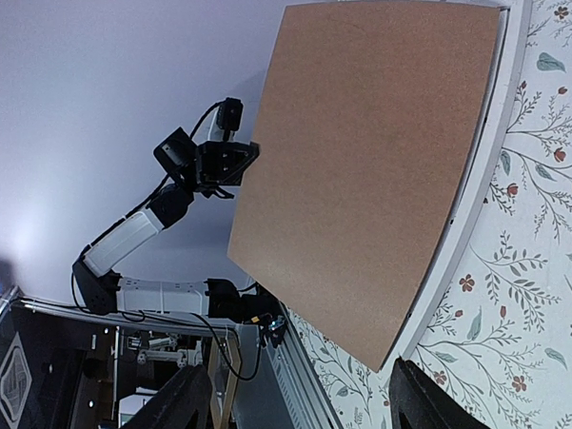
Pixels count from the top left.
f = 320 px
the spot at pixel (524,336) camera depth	19.2 cm
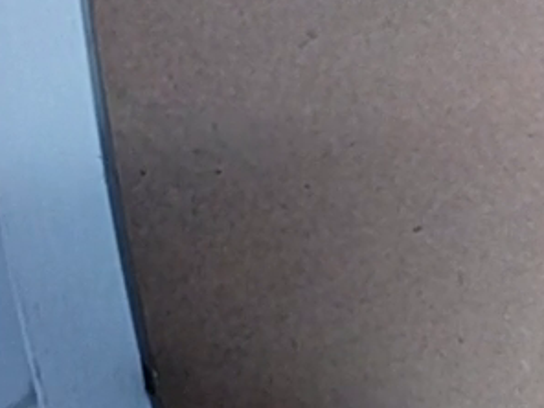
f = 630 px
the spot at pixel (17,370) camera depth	9.0 cm
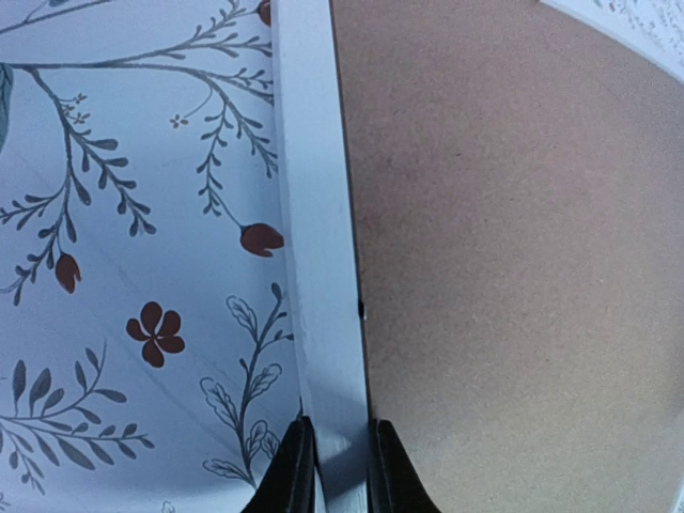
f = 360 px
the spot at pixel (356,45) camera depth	10.3 cm
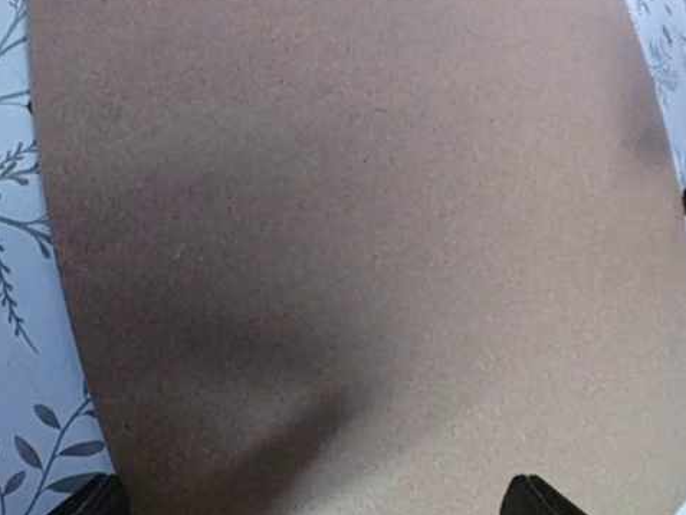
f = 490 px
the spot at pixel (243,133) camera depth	11.5 cm
